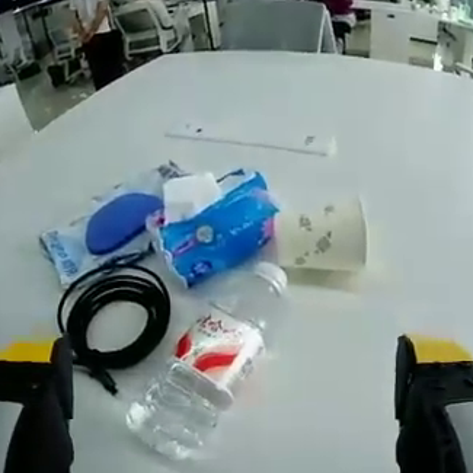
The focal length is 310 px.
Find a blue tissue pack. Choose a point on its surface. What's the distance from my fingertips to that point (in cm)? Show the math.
Where the fingertips would meet: pixel (251, 331), depth ≈ 12.8 cm
Blue tissue pack: pixel (203, 245), depth ≈ 31.5 cm
Forward = object depth - fingertip depth = 31.5 - 12.8 = 18.7 cm
Right of the fingertips ≈ -3.5 cm
Down from the fingertips ≈ -1.4 cm
Straight-line distance = √(forward² + right² + down²) = √(18.7² + (-3.5)² + (-1.4)²) = 19.1 cm
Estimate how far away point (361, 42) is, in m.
2.983
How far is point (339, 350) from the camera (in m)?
0.236
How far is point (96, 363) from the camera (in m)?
0.241
